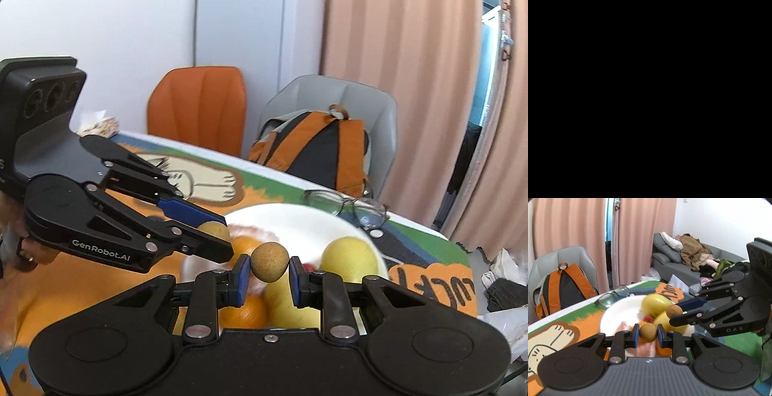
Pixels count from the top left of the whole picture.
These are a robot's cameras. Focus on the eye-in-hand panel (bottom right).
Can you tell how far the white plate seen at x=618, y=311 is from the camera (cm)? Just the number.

27.3

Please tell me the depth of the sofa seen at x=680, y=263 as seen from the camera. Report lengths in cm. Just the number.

189.8

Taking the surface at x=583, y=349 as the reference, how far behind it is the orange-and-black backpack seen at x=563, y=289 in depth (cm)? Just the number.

38.6

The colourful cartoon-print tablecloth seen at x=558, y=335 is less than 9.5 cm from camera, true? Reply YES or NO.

NO.

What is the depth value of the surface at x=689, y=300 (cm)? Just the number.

17.6

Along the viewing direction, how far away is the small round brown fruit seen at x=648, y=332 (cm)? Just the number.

14.0

